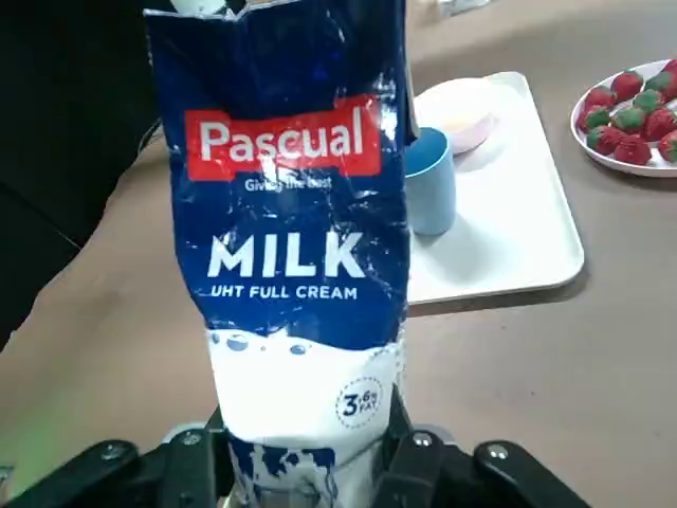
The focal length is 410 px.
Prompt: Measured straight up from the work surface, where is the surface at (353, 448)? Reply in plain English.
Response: It's 10.1 inches up.

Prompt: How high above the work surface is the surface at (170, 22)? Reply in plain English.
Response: Its height is 13.6 inches.

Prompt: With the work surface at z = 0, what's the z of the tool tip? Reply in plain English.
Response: The drop is 8.8 inches.

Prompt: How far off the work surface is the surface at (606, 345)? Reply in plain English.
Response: Its height is 0.0 inches.

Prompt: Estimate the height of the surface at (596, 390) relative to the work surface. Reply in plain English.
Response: Its height is 0.0 inches.

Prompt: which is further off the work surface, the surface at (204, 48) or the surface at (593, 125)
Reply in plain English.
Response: It's the surface at (204, 48).

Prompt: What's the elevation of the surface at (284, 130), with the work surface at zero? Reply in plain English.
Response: It's 12.4 inches up.

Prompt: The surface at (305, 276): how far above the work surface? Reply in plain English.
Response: Its height is 11.5 inches.

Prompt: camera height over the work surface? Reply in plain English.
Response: It's 14.3 inches up.

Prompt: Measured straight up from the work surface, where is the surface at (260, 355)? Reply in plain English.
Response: It's 11.1 inches up.

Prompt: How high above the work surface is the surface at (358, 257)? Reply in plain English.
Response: Its height is 11.4 inches.

